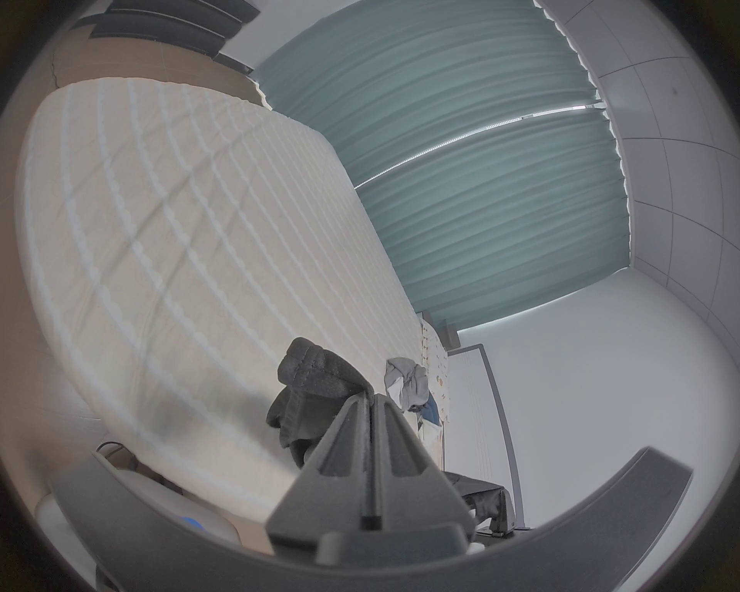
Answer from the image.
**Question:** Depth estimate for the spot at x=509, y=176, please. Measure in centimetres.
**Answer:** about 123.6 cm

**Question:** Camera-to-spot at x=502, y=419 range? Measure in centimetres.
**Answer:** about 101.9 cm

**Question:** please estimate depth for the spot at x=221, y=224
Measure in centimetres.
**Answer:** about 31.9 cm

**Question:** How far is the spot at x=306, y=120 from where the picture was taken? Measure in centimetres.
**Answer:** about 132.6 cm

